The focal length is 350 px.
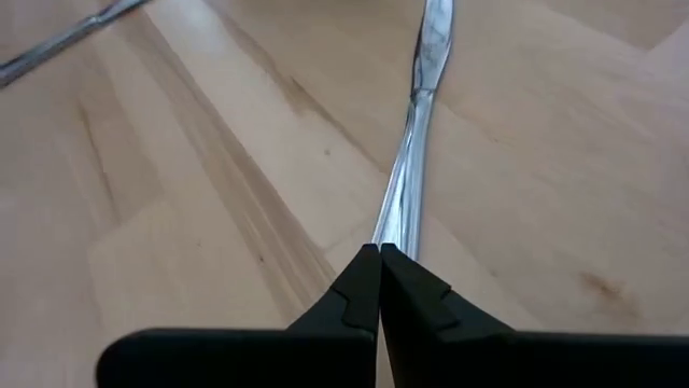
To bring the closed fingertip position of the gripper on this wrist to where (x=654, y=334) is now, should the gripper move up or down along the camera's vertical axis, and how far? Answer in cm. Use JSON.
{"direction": "down", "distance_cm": 2.7}

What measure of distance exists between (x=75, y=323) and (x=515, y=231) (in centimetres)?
19.2

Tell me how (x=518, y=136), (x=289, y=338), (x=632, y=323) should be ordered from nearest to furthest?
1. (x=289, y=338)
2. (x=632, y=323)
3. (x=518, y=136)

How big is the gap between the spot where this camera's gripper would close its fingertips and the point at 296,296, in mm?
48

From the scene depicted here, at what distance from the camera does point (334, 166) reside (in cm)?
16.9

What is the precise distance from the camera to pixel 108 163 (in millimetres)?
201

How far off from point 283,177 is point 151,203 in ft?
0.236

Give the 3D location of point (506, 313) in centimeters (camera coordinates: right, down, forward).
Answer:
(5.7, 4.2, 12.2)

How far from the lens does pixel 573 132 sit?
6.07 inches

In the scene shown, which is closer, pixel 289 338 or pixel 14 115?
pixel 289 338

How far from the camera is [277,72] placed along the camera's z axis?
0.214 meters

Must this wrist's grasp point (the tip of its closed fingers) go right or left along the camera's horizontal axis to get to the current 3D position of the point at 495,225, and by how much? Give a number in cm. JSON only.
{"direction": "right", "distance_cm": 5.0}

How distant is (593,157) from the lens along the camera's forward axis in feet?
0.478

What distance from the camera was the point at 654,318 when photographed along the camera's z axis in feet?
0.371

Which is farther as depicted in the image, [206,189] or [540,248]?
[206,189]

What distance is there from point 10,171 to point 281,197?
187 millimetres

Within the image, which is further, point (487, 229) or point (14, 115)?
point (14, 115)

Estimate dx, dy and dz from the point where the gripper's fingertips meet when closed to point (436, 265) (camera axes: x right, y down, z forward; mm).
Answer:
(25, 9, 26)

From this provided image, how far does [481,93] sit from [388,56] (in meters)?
0.060

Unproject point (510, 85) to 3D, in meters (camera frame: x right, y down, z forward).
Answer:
(0.083, -0.055, 0.174)

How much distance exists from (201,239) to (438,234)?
0.107 meters

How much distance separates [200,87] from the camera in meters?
0.221

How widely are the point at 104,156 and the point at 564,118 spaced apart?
0.818 feet

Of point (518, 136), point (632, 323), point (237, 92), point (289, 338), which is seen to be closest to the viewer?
point (289, 338)

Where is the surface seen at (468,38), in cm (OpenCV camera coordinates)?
(7.0, -9.0, 19.8)

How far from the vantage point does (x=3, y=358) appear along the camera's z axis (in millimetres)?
149

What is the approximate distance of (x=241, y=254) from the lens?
154 millimetres
